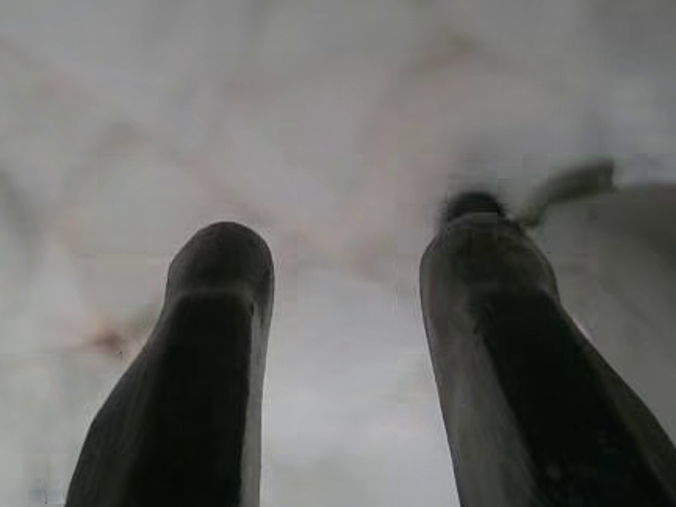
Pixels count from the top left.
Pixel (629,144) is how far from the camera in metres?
The depth is 0.557 metres.

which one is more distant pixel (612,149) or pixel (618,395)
Pixel (612,149) is farther.

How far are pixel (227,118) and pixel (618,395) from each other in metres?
0.562 metres

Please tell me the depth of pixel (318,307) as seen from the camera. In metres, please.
Around 0.618 metres.

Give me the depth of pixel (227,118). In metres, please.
I'd say 0.596 metres.

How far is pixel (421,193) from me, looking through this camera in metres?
It's about 0.585 metres away.

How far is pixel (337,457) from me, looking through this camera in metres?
Its depth is about 0.646 metres.

